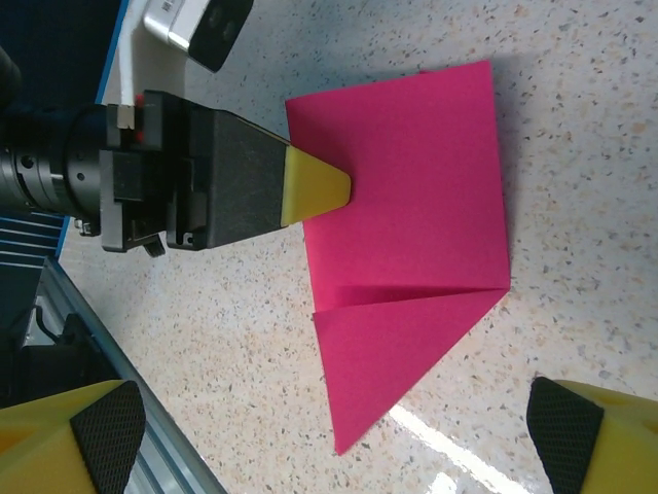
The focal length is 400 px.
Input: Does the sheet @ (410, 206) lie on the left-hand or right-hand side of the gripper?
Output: Right.
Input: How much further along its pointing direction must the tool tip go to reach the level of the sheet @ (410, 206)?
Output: 11.4 cm.
